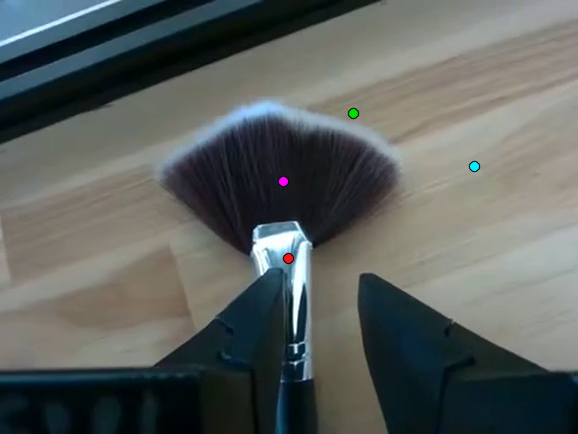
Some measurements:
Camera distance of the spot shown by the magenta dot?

Close to 10.9 centimetres.

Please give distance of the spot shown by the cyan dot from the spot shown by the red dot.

Approximately 6.0 centimetres.

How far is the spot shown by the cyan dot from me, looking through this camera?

The depth is 11.2 centimetres.

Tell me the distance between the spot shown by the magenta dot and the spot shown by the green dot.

3.1 centimetres or so.

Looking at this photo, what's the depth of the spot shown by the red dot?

Roughly 10.4 centimetres.

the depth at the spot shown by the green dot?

Somewhere near 11.7 centimetres.

